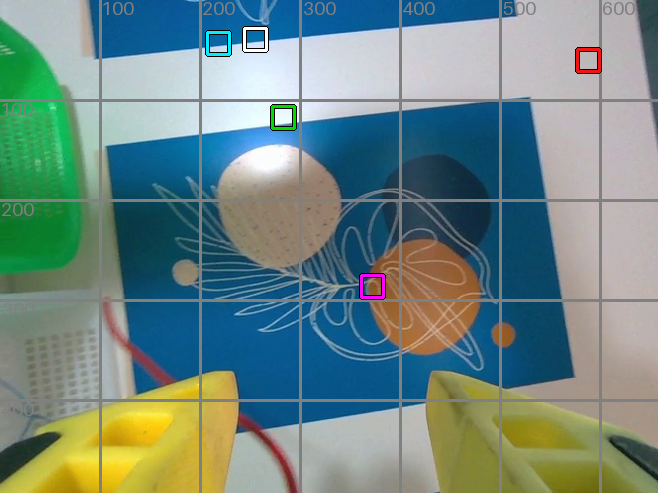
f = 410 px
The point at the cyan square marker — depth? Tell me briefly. 0.569 m.
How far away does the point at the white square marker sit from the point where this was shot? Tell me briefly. 0.573 m from the camera.
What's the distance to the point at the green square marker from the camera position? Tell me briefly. 0.570 m.
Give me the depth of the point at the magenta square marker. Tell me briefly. About 0.567 m from the camera.
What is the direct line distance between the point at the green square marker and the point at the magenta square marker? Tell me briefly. Somewhere around 0.269 m.
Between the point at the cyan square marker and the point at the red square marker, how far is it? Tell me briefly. ~0.548 m
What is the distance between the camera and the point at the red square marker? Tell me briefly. Around 0.601 m.
